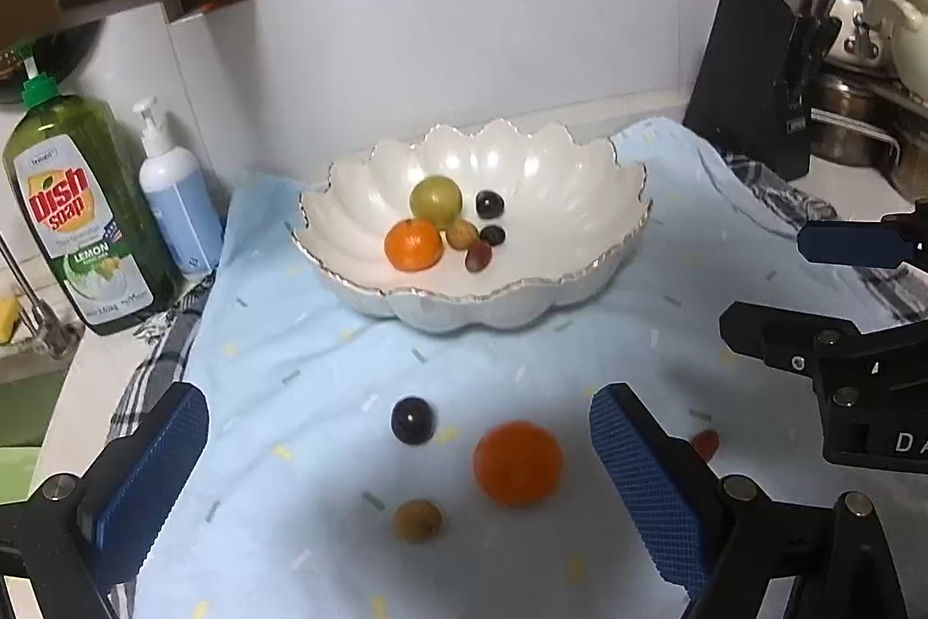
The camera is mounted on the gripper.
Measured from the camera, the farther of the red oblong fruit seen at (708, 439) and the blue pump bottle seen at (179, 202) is the blue pump bottle.
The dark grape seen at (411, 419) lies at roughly 25.9 centimetres from the camera.
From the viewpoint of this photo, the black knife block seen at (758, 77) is 38.4 centimetres away.
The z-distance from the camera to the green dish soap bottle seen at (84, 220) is 35.1 centimetres.
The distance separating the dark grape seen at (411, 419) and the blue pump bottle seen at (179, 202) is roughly 28.9 centimetres.
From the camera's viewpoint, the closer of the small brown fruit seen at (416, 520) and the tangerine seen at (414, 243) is the small brown fruit.
